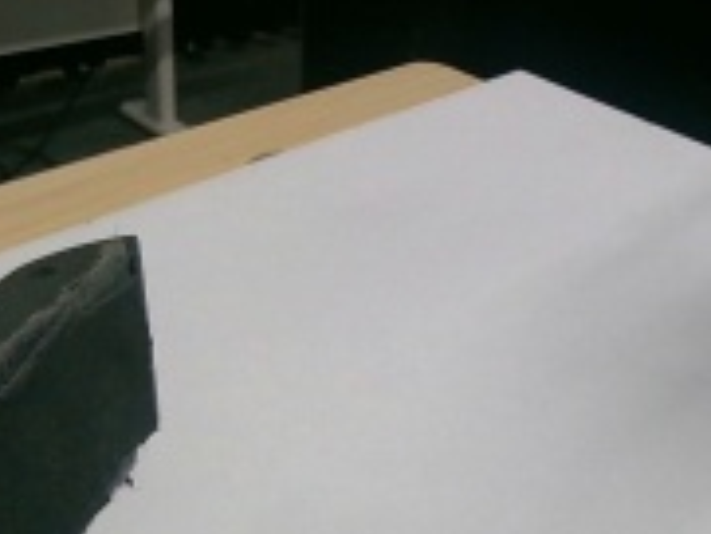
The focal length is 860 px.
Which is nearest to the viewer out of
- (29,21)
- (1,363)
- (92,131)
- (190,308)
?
(1,363)

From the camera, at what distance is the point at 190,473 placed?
1.119 ft

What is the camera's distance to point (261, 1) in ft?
8.723

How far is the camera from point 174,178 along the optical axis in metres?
0.564

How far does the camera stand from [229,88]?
7.850 ft

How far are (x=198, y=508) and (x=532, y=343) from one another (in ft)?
0.576

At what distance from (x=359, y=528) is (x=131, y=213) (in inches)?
9.51

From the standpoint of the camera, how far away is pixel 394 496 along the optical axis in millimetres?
335

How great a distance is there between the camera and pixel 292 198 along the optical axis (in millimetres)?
516

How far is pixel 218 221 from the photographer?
0.489m

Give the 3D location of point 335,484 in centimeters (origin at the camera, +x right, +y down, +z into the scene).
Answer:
(-0.6, 8.4, 34.0)

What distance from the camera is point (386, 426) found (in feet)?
1.198

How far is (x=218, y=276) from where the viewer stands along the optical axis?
44.6 centimetres

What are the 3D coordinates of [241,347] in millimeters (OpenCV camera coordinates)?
(-50, 36, 404)

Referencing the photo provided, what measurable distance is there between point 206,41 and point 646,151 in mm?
2181

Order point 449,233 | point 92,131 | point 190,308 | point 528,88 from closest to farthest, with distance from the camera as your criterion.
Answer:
1. point 190,308
2. point 449,233
3. point 528,88
4. point 92,131

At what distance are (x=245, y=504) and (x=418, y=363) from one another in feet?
0.354

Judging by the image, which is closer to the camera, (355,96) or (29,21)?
(355,96)

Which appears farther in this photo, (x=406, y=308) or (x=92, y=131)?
(x=92, y=131)

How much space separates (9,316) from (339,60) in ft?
5.499

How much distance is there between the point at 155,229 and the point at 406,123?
0.704ft

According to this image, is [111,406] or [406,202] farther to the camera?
[406,202]

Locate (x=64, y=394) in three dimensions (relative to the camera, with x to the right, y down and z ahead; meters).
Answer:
(-0.025, 0.011, 0.080)
